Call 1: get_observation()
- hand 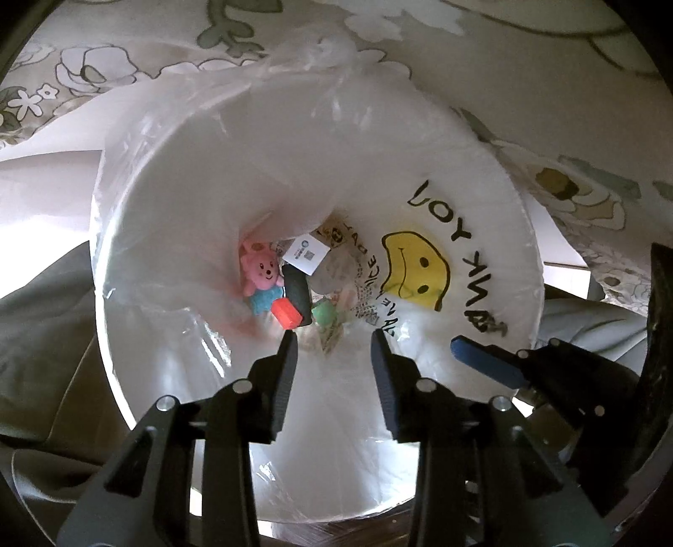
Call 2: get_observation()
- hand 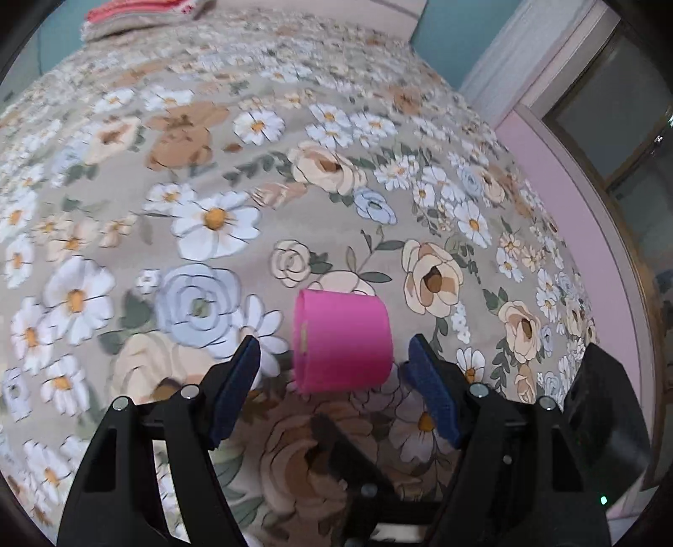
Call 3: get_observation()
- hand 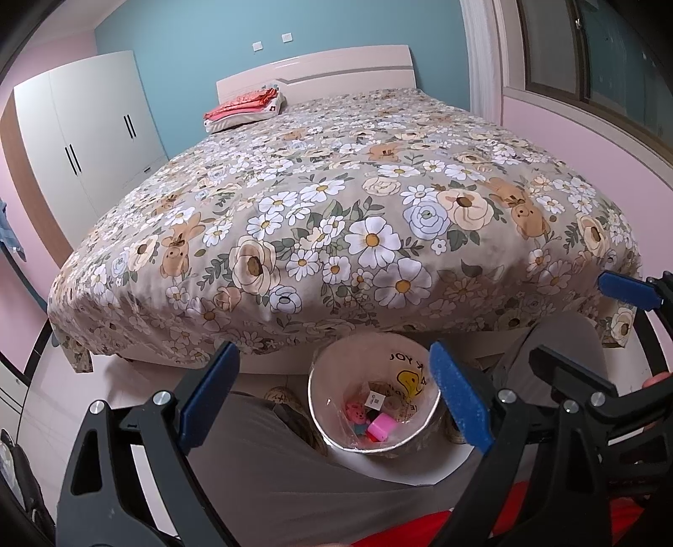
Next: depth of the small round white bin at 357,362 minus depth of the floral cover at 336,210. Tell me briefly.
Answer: Around 16.8 cm deeper.
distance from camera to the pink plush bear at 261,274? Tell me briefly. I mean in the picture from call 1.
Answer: Approximately 31.6 cm.
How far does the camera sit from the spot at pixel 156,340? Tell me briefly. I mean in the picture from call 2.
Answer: Close to 14.1 cm.
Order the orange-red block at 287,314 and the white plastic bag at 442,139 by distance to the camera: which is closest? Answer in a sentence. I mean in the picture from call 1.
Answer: The white plastic bag is closer to the camera.
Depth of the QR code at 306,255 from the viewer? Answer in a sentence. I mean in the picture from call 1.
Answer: The QR code at 306,255 sits about 30.8 cm away.
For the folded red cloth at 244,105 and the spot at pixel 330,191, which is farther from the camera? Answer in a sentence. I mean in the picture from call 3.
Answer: I'd go with the folded red cloth at 244,105.
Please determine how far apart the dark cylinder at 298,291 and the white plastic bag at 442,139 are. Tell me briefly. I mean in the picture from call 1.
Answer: Just about 26.5 cm.
